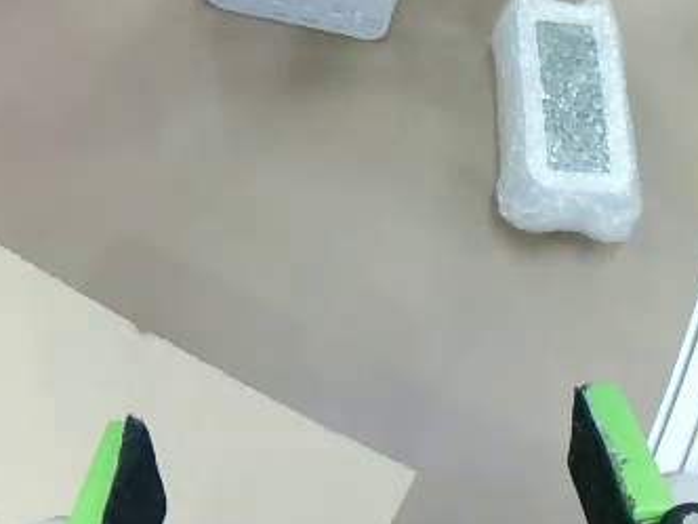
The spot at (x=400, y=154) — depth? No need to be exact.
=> 0.50m.
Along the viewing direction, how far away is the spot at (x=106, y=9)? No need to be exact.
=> 0.52m.
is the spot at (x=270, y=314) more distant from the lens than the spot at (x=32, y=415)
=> Yep.
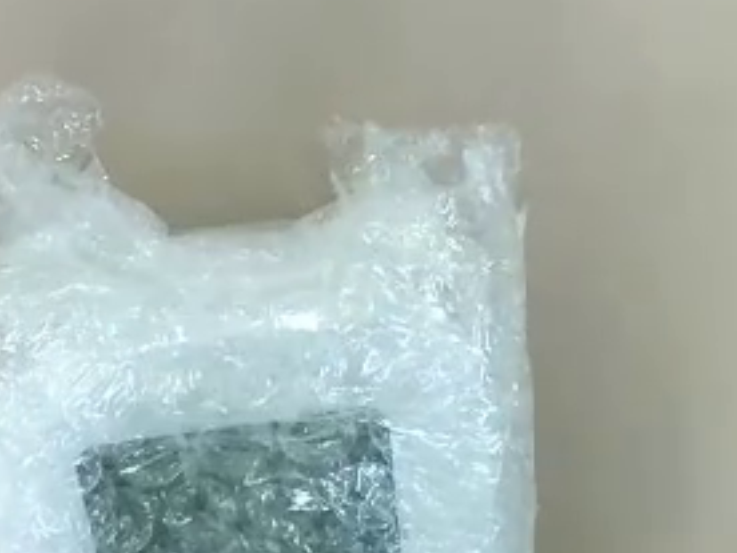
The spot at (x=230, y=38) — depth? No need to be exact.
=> 0.16m.
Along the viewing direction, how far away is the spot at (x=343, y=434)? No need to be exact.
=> 0.11m.
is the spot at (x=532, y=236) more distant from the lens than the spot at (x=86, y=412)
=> Yep.
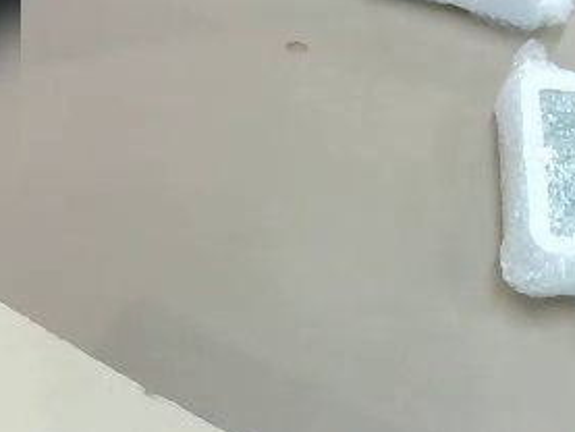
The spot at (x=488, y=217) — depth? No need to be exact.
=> 0.50m.
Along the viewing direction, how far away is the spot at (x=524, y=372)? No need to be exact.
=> 0.46m.
